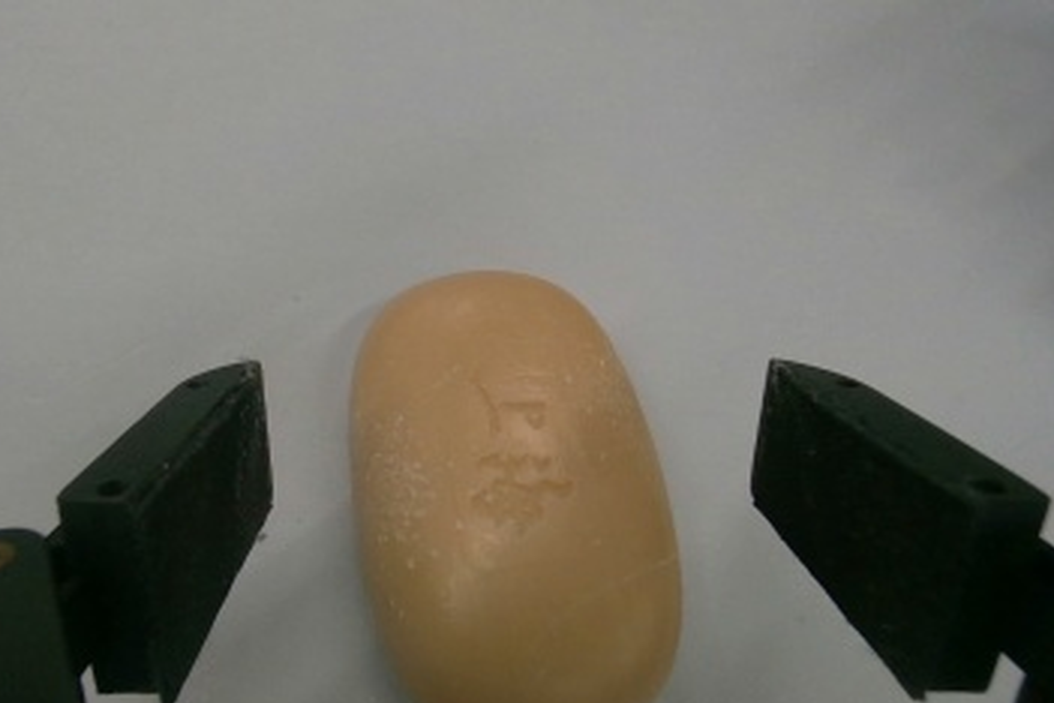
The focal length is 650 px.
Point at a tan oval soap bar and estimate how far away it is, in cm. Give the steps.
Position in the image: (508, 488)
Edges: (358, 522), (661, 479)
Size in the image = √((661 - 358)² + (522 - 479)²) = 306 px
Real size ≈ 5.5 cm
Distance from the camera = focal length · real size / size in the image = 650 · 5.5 / 306 = 11.7 cm
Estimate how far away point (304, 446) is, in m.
0.139
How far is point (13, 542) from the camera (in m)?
0.064
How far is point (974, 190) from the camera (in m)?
0.185
